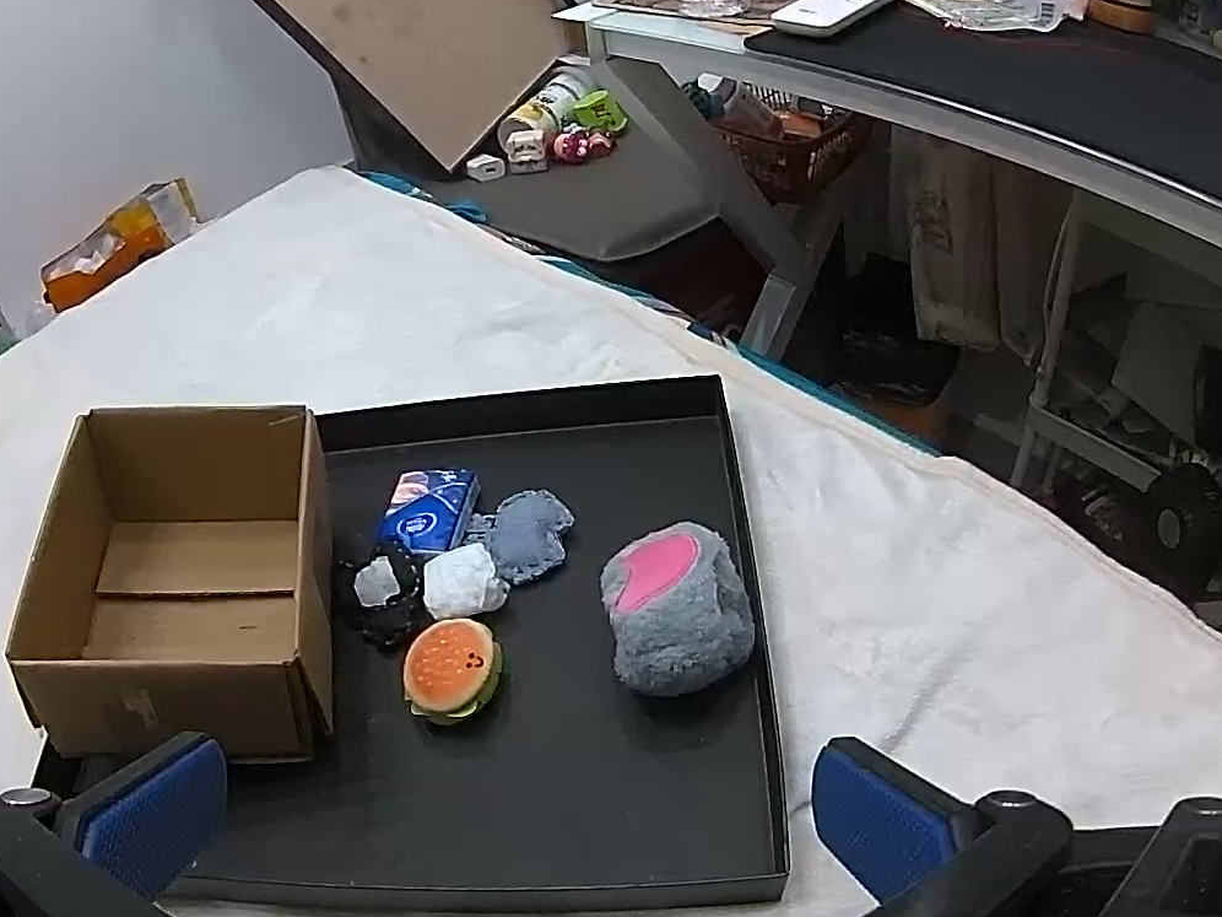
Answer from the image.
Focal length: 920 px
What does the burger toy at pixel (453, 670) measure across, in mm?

50 millimeters.

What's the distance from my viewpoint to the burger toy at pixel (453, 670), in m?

0.437 meters.

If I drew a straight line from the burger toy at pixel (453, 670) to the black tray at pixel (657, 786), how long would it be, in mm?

112 millimeters.

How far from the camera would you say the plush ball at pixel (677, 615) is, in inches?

15.4 inches.

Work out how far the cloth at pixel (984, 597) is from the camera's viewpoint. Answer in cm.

42.5 centimeters.

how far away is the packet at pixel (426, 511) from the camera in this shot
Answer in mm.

524 millimeters.

